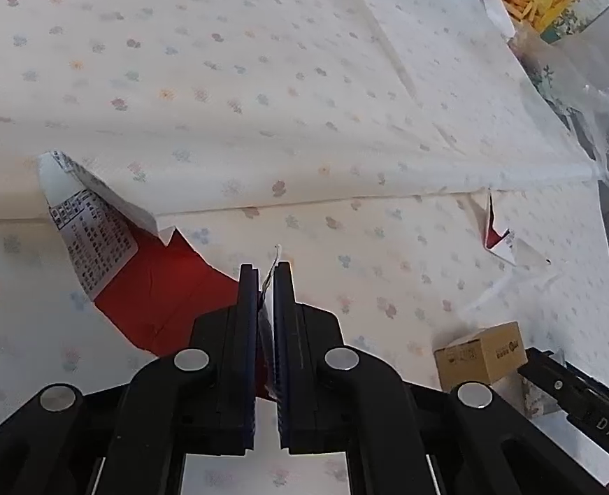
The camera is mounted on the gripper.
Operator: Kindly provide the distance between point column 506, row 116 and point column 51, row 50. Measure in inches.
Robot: 17.8 inches
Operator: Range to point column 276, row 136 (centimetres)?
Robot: 20.4 centimetres
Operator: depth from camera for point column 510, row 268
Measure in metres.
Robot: 0.302 metres
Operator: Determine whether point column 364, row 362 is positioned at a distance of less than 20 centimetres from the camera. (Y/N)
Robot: Y
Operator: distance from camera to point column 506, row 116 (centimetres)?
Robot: 43.8 centimetres
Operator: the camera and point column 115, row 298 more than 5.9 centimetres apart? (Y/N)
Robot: Y
